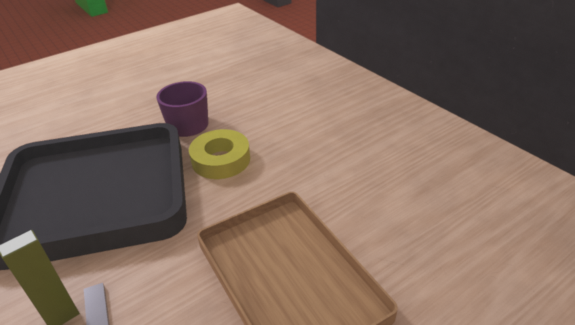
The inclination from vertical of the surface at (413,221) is 90 degrees.
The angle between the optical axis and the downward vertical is 51 degrees.
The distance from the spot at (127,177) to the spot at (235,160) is 4.5 in.
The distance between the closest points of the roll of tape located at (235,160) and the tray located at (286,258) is 2.6 in.
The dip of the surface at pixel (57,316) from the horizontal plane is 90 degrees.
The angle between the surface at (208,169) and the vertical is 0 degrees.
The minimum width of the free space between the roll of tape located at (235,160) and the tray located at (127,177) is 0.4 in.
